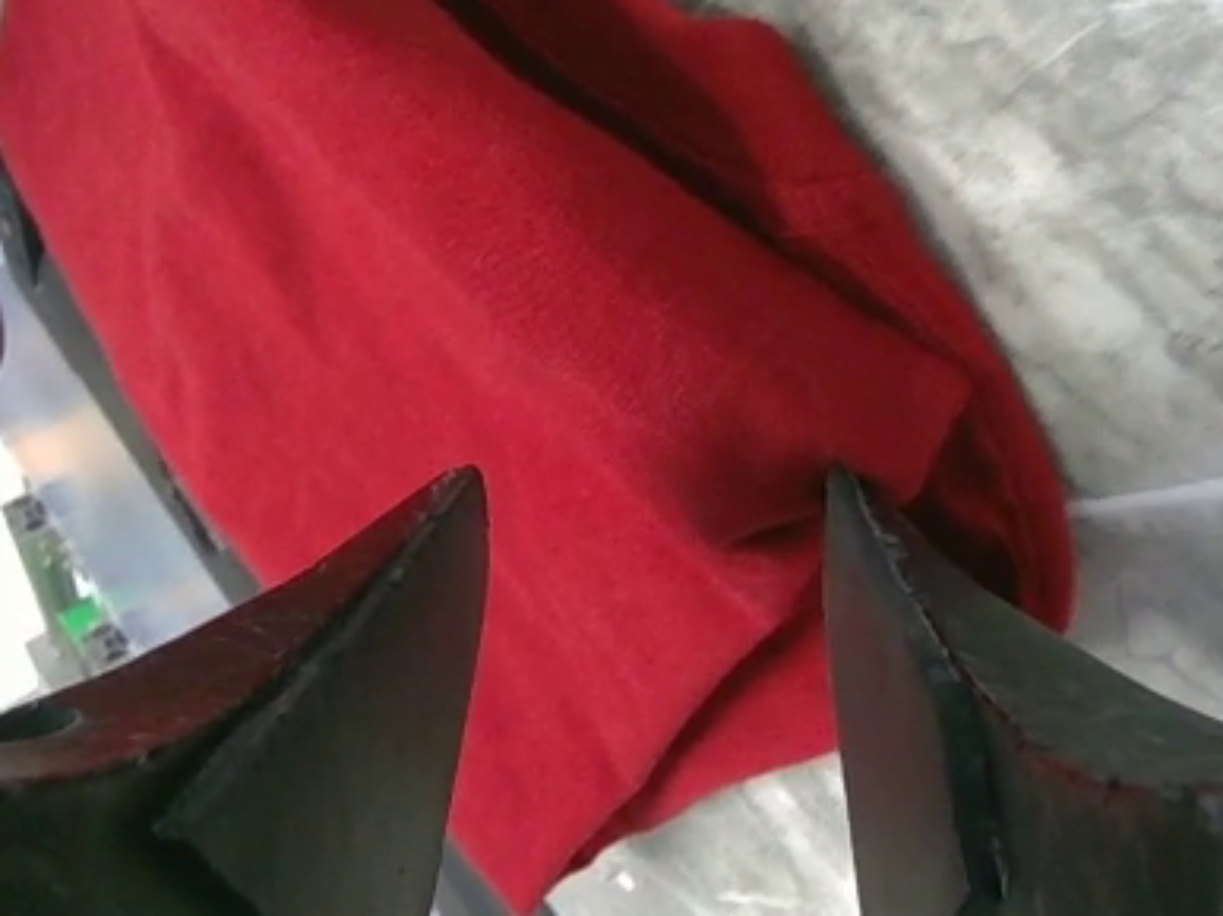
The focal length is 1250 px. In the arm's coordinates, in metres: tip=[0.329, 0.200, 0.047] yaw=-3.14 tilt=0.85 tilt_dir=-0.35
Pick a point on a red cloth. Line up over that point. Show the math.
Red cloth: pixel (406, 197)
Spot straight below the gripper: (659, 496)
Error right in the image ≈ -0.037 m
Error up in the image ≈ 0.029 m
Image right, in the arm's axes = (cos(yaw), sin(yaw)) = (cos(-3.14), sin(-3.14)) = (-1.000, -0.002)
Image up, in the arm's axes = (-sin(yaw), cos(yaw)) = (0.002, -1.000)
Move = error right * image right + error up * image up = -0.037 * (-1.000, -0.002) + 0.029 * (0.002, -1.000) = (0.037, -0.029) m
Target = tip + move = (0.329, 0.200) + (0.037, -0.029) = (0.366, 0.171) m
Distance to move = sqrt(0.037^2 + (-0.029)^2) = 0.047 m
Lined up before the move (within 0.02 m)? 0.047 >= 0.02, so no
